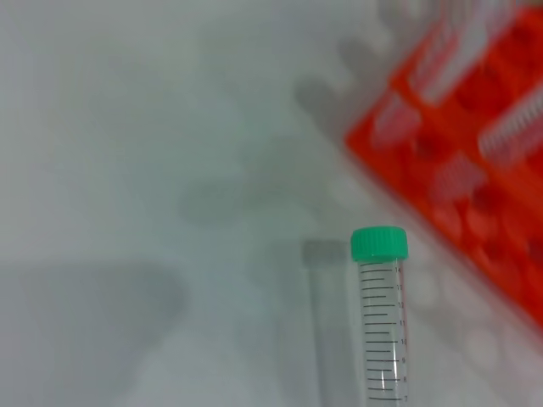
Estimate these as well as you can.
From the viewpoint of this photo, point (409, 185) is 23.8 cm away.
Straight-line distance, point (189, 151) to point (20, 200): 6.9 cm.
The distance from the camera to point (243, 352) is 20.1 cm.
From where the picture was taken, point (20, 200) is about 19.7 cm away.
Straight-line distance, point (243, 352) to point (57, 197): 9.4 cm.
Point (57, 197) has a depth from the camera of 20.1 cm.
